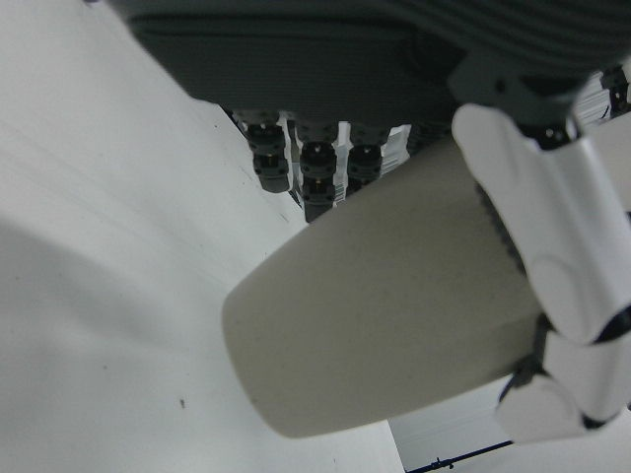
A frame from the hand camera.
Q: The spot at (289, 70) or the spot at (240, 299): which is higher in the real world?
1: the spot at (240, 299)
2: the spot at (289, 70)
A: 2: the spot at (289, 70)
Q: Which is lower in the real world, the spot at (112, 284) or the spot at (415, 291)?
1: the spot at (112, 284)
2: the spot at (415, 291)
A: 1: the spot at (112, 284)
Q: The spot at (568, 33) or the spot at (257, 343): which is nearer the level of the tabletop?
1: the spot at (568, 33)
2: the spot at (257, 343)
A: 2: the spot at (257, 343)
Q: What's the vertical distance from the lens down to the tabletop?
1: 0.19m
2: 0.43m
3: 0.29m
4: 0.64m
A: 1: 0.19m
